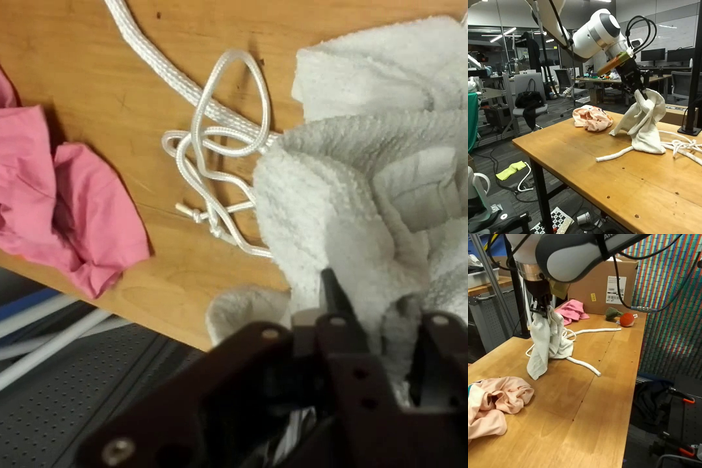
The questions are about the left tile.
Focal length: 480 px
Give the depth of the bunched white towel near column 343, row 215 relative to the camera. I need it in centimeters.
16 centimeters.
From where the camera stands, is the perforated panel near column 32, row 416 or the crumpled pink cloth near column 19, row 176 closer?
The crumpled pink cloth.
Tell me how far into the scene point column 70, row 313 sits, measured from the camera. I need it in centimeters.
116 centimeters.
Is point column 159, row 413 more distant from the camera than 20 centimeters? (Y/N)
N.
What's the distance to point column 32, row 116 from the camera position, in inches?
18 inches.
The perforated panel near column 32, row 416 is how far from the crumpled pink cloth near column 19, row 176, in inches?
30 inches.
